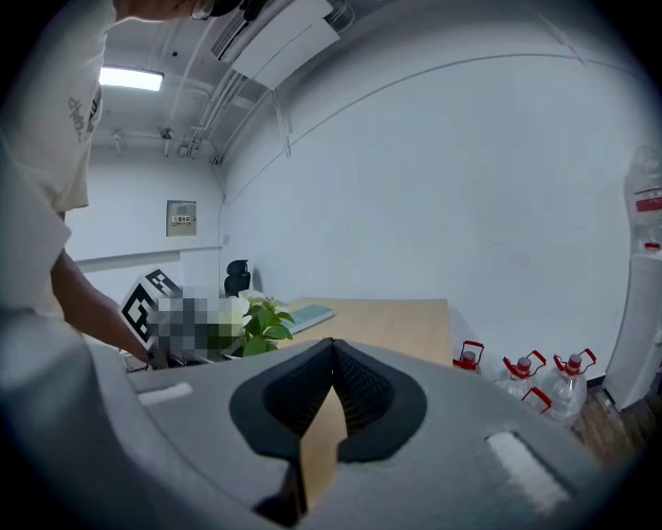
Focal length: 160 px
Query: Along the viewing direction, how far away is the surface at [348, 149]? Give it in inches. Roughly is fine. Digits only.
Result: 36
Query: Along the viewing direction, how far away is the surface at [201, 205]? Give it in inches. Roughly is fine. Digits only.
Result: 80
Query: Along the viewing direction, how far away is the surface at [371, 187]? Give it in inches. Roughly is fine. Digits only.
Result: 34
